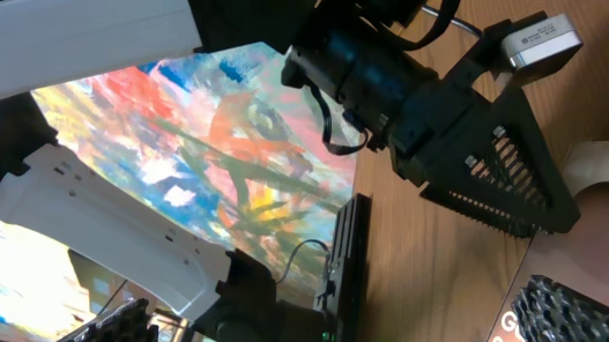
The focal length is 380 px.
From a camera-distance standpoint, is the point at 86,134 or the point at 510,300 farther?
the point at 86,134

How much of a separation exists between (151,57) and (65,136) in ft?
3.86

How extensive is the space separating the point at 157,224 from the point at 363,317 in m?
0.24

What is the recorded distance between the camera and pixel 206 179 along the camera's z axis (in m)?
1.24

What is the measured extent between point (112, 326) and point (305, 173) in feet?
3.40

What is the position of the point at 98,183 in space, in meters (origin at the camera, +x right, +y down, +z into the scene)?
(-0.179, 0.011, 0.333)

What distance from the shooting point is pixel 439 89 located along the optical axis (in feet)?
0.66

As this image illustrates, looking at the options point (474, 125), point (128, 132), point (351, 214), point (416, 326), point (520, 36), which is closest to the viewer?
point (474, 125)

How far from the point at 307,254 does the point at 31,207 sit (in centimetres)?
119.2

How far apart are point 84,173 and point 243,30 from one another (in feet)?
0.67

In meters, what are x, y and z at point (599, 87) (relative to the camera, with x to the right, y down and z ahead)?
(0.205, -0.058, 0.251)

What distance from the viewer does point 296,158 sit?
3.551 ft

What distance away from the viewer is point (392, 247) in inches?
16.59

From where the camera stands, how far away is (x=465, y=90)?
0.20 metres

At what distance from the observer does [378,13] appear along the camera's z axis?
0.775 ft

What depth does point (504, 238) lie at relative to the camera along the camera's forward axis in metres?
0.27

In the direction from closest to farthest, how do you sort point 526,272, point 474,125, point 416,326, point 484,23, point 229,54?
point 474,125
point 526,272
point 416,326
point 484,23
point 229,54

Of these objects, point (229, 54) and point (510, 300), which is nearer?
point (510, 300)

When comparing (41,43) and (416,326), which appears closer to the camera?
(41,43)

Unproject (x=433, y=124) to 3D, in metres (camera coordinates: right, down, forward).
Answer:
(0.070, -0.025, 0.199)

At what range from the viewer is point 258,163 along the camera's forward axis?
113.4 cm

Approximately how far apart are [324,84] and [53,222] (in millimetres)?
239

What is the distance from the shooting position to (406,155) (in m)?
0.21
